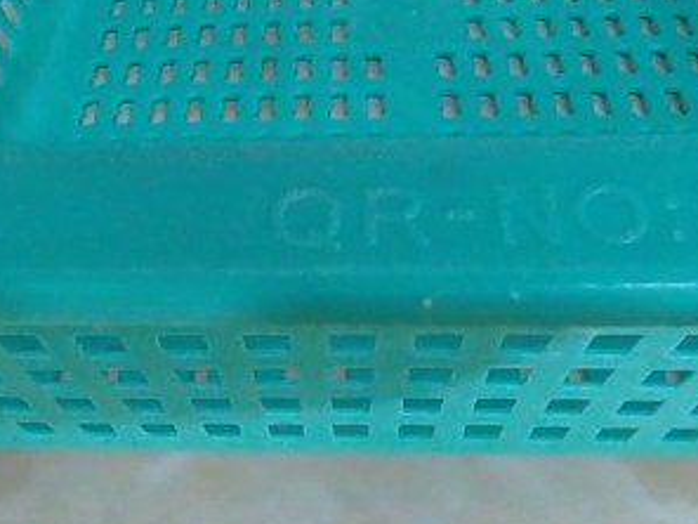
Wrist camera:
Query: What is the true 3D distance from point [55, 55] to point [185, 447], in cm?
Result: 12.3
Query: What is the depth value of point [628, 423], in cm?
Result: 15.0
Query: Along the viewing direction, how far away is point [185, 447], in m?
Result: 0.170
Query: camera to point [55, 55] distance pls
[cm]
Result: 24.0
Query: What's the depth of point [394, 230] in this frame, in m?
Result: 0.077
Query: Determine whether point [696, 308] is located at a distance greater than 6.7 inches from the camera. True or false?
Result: false
